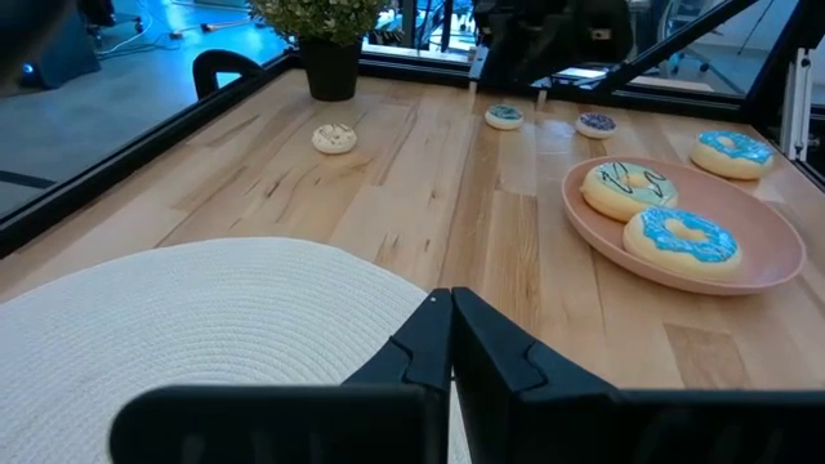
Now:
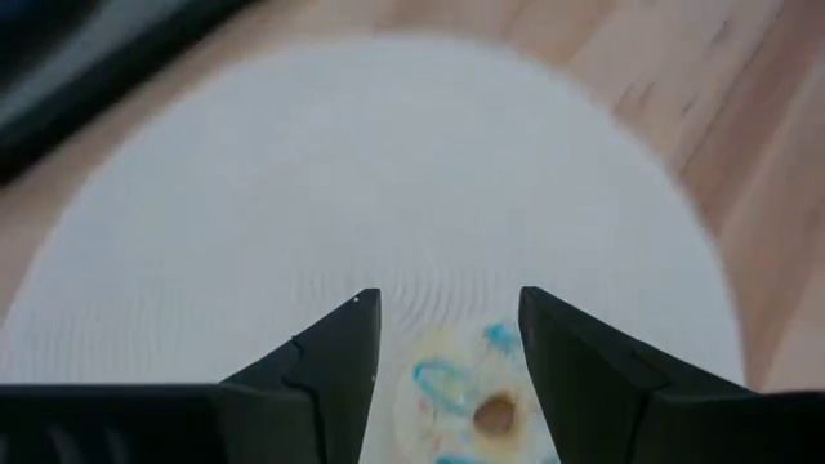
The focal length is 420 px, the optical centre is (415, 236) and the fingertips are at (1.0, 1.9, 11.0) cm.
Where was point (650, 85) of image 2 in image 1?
[397, 236]
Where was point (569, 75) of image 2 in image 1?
[334, 245]
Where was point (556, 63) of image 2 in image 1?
[321, 241]
